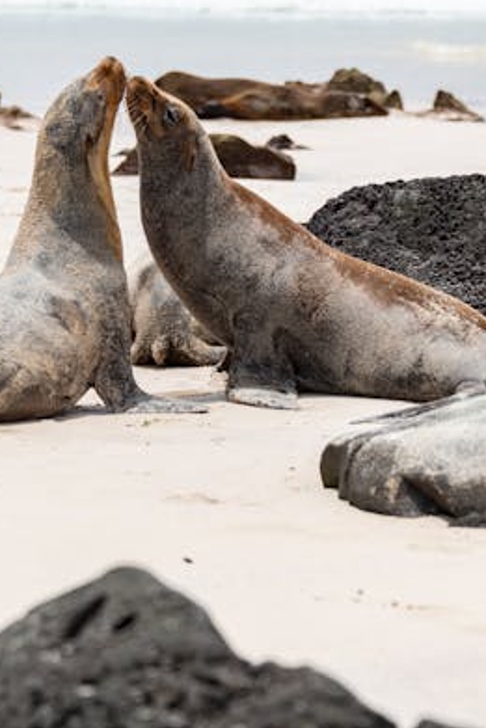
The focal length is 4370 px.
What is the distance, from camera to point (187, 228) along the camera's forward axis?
52.2 ft

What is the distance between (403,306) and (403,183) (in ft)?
10.9

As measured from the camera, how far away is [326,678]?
232 inches

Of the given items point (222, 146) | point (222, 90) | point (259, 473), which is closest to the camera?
point (259, 473)

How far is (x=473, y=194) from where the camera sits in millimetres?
18602

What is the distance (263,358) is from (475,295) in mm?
2326

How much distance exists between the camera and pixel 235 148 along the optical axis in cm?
2534

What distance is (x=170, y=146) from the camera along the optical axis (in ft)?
52.2

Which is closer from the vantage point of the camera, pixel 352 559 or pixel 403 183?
pixel 352 559

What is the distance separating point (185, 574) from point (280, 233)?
243 inches

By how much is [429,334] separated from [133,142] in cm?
1339

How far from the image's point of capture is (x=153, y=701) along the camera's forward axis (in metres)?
5.85

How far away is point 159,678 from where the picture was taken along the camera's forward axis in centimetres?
590

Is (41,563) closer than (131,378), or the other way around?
(41,563)

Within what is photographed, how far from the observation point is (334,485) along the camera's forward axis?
467 inches

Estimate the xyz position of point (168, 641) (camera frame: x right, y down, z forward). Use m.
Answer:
(-0.10, 0.38, 5.99)

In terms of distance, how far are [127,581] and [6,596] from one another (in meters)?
3.32

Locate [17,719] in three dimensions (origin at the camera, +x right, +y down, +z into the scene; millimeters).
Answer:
(-307, 484, 5960)

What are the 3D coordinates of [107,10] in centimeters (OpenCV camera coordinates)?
(-150, -391, 4821)

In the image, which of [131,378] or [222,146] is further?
[222,146]

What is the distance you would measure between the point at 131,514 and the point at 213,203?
16.0ft

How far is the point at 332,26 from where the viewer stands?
4538cm

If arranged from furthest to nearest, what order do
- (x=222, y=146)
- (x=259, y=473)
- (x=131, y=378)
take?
(x=222, y=146) → (x=131, y=378) → (x=259, y=473)
